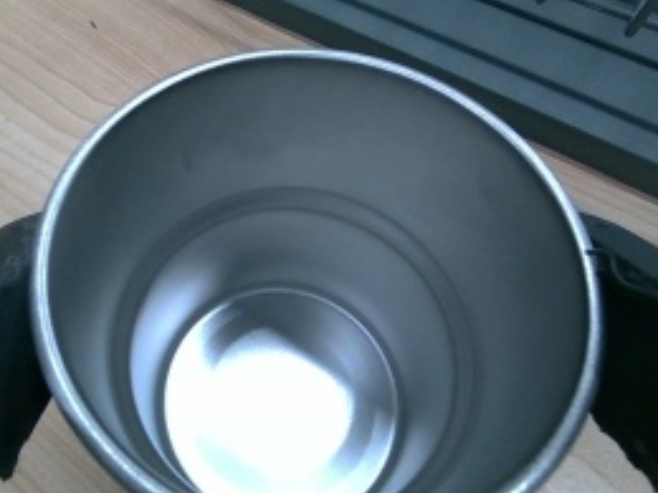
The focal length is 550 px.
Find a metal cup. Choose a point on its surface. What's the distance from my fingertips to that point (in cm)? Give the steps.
Where the fingertips would meet: pixel (298, 233), depth ≈ 11.2 cm
Metal cup: pixel (317, 294), depth ≈ 12.8 cm
Ahead = object depth - fingertip depth = 12.8 - 11.2 = 1.6 cm
Right of the fingertips ≈ 0.6 cm
Down from the fingertips ≈ 1.5 cm
Straight-line distance = √(ahead² + right² + down²) = √(1.6² + 0.6² + 1.5²) = 2.3 cm
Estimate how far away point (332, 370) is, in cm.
12.5
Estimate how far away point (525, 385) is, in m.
0.08
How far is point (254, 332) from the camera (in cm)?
13.1
